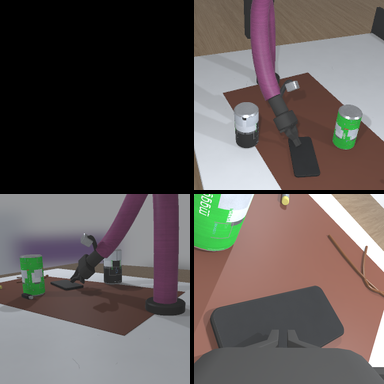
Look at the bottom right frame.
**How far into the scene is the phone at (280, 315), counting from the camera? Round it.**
17 cm

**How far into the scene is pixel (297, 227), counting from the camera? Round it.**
29 cm

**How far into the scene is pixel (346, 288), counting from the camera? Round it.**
28 cm

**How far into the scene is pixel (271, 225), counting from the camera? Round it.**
26 cm

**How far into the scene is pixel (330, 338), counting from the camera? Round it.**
19 cm

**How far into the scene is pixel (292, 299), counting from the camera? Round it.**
19 cm

